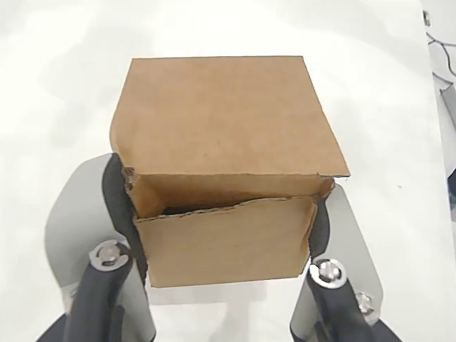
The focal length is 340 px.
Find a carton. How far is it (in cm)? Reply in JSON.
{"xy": [224, 139], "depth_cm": 11.5}
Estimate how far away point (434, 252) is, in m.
0.279
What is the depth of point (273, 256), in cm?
13.5
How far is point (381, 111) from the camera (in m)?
0.337
